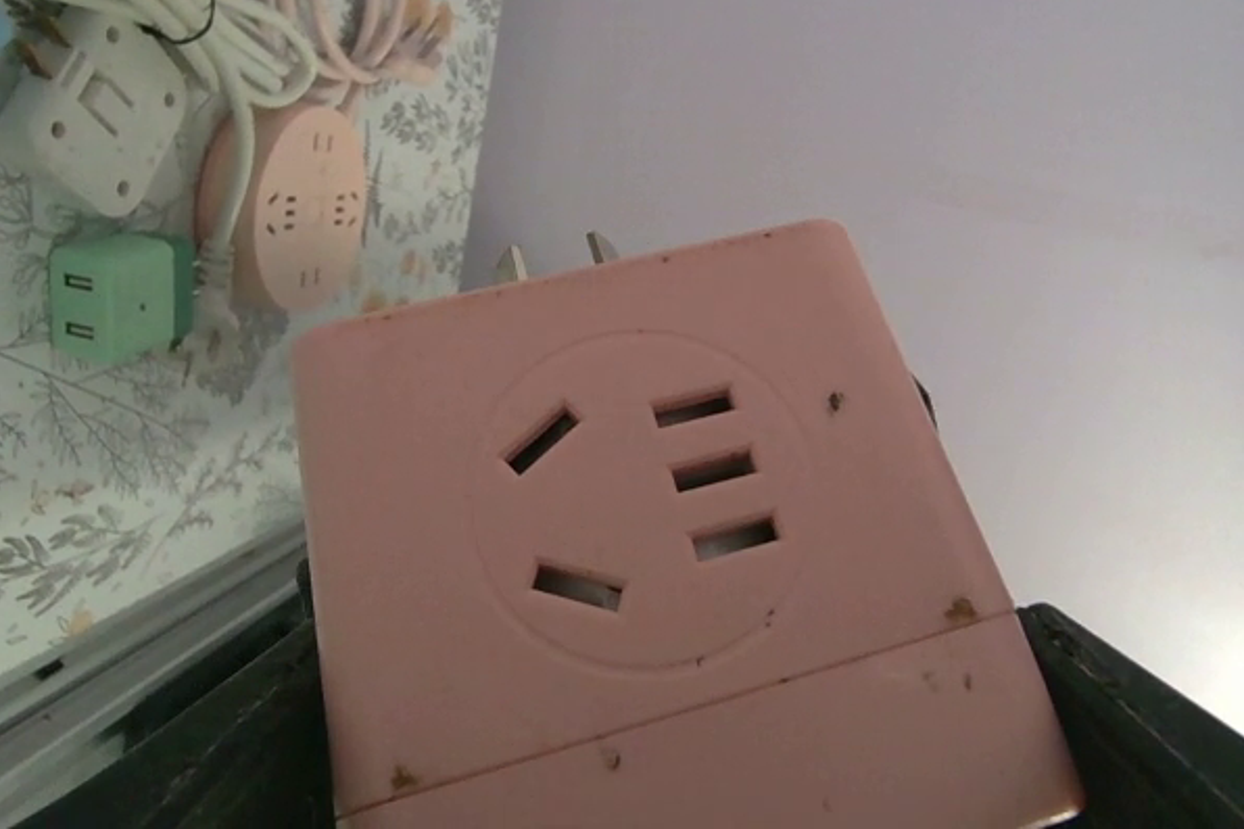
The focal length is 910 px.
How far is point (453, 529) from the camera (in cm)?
8.2
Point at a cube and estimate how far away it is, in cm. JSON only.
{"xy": [656, 518], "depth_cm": 8.2}
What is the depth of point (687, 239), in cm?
75.3
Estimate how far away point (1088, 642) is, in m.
0.077
